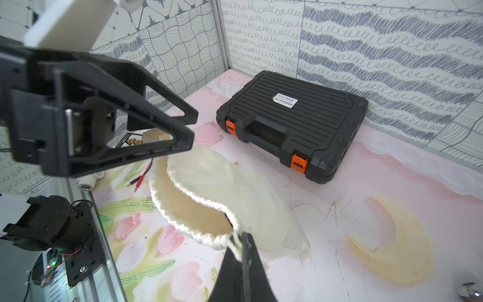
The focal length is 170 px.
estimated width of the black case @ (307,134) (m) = 0.356
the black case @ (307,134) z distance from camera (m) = 0.424
